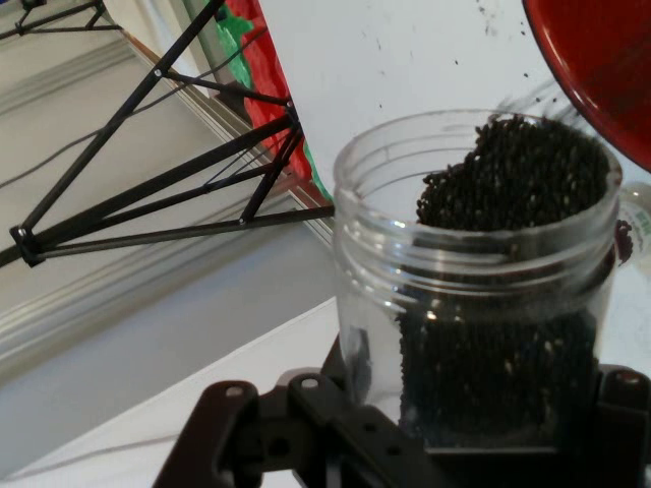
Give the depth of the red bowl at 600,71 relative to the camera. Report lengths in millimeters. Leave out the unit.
238
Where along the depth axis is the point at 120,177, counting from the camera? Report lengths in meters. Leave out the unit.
1.584
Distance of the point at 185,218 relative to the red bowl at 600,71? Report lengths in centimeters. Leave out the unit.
103.0
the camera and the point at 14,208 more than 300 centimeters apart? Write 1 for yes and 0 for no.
0
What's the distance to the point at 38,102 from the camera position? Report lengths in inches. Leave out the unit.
89.4
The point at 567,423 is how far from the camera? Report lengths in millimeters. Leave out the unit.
127
